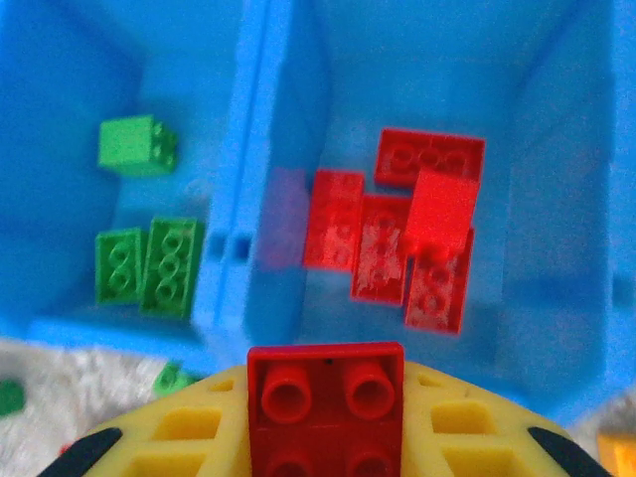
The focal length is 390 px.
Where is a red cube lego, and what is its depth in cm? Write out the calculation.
Pixel: (379, 282)
Opposite edges: (376, 302), (388, 196)
Size in the image = sqrt((388 - 376)^2 + (302 - 196)^2) = 107 px
Actual size ≈ 6.6 cm
Depth = focal length * actual size / size in the image = 390 * 6.6 / 107 = 24.1 cm
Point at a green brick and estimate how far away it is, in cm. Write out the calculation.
Pixel: (137, 146)
Opposite edges: (137, 116), (137, 175)
Size in the image = 175 - 116 = 59 px
Actual size ≈ 4.3 cm
Depth = focal length * actual size / size in the image = 390 * 4.3 / 59 = 28.4 cm
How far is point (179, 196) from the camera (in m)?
0.28
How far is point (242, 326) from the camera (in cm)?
15.6
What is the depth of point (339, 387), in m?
0.08
